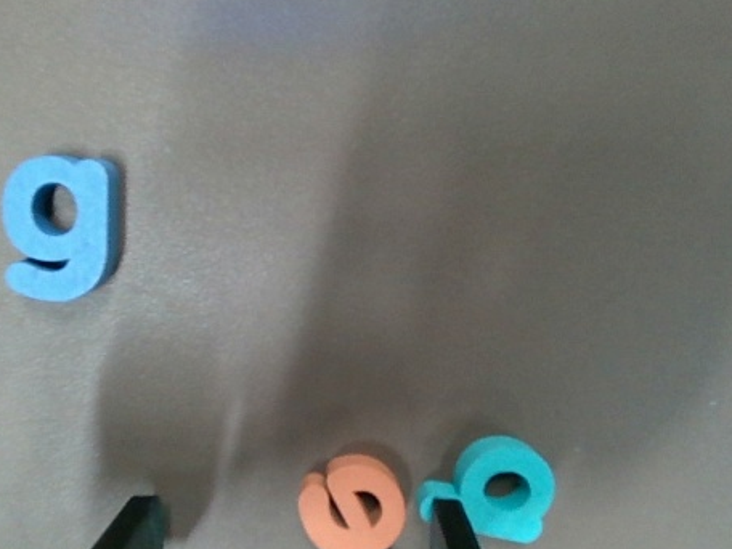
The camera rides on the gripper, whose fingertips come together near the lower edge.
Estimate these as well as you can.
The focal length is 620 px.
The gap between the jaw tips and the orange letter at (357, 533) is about 0.018 m.
